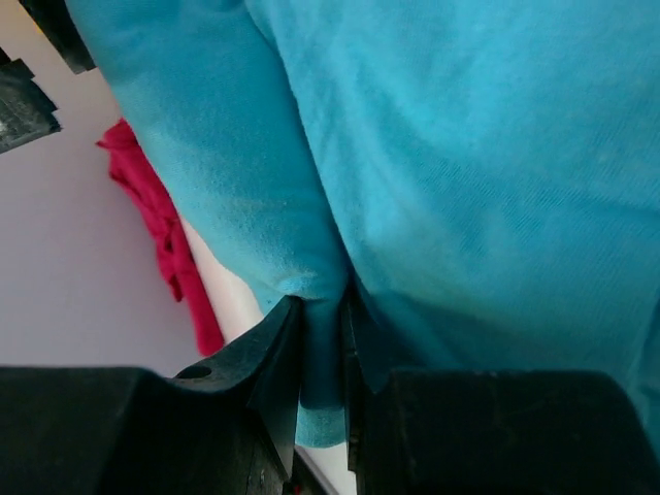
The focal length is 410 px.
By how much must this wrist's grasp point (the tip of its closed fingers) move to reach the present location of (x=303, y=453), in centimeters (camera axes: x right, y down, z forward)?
(-2.7, 17.4, 22.4)

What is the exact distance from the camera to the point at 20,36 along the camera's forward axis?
495mm

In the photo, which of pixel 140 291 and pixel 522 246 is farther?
pixel 140 291

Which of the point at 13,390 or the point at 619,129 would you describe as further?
the point at 619,129

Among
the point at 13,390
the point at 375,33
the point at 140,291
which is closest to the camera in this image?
the point at 13,390

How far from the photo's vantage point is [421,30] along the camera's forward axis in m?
0.075

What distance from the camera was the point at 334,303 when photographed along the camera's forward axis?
0.123 m

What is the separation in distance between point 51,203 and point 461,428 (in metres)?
0.647

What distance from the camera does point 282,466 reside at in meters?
0.099

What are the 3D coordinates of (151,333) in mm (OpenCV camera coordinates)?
(-295, 139, 634)

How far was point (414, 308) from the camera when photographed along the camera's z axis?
10.6 centimetres

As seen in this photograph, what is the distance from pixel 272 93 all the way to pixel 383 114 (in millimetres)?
46

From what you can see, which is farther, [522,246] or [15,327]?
[15,327]

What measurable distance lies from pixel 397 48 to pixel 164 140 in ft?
0.258

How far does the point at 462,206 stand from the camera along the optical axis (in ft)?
0.266

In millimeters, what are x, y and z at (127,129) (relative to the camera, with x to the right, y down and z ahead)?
(-236, -130, 449)

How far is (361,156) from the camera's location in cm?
10.1

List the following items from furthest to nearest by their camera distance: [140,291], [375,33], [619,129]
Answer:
[140,291] > [375,33] > [619,129]

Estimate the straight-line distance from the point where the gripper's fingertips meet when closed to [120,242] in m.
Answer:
0.540

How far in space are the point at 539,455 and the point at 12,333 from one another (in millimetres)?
691

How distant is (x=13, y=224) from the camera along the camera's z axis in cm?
52.2

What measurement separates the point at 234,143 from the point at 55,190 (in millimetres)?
546

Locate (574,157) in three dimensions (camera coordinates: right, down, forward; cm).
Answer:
(3.6, -1.3, 6.2)

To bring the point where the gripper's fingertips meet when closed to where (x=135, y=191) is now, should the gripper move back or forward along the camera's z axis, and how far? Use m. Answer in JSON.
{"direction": "forward", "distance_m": 0.372}

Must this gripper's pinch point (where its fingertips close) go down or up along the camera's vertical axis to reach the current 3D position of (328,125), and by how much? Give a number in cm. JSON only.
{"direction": "up", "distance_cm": 5.0}

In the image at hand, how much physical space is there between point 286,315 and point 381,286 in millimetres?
27

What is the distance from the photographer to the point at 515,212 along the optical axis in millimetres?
73
